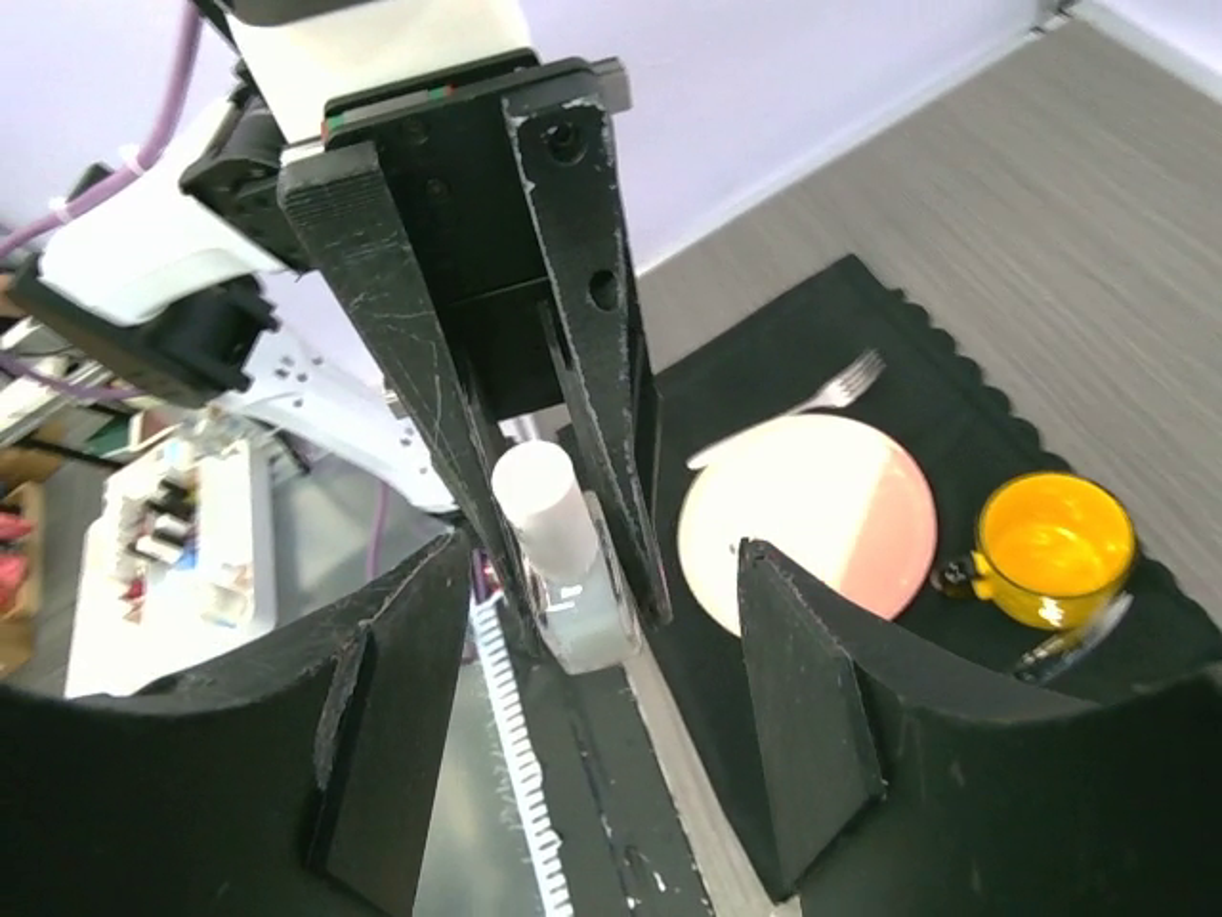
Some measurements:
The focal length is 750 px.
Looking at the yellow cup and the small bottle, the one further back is the yellow cup.
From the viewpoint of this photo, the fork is 0.674 m away.
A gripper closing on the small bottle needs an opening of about 0.019 m.
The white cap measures 0.014 m across.
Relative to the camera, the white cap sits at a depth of 0.142 m.
